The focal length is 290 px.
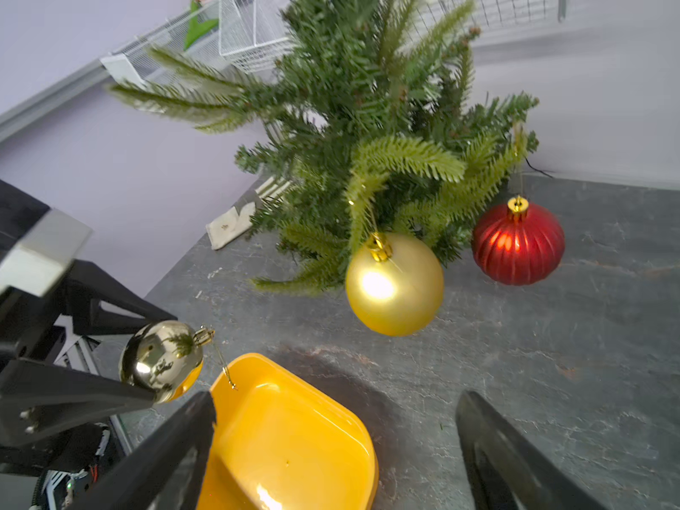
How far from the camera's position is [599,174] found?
0.471 meters

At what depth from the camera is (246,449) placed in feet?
1.287

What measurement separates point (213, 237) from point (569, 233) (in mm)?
741

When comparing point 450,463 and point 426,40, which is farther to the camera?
point 450,463

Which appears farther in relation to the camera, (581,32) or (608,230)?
(608,230)

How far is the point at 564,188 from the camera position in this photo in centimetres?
46.9

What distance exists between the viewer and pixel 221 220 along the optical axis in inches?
30.59

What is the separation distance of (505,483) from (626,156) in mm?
560

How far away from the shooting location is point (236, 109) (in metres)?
0.190

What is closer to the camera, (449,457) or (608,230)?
(449,457)

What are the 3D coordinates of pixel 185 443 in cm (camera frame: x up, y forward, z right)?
(-5.1, 8.3, -4.5)

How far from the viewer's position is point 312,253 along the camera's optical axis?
0.262 metres

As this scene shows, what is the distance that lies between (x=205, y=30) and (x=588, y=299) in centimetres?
86.6

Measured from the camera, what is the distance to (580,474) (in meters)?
0.279

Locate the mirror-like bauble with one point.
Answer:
[161,359]

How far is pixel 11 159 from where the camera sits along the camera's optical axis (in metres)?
0.508

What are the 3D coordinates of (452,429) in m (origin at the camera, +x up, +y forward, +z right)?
(-0.184, 0.331, 0.127)

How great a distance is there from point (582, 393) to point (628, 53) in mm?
382
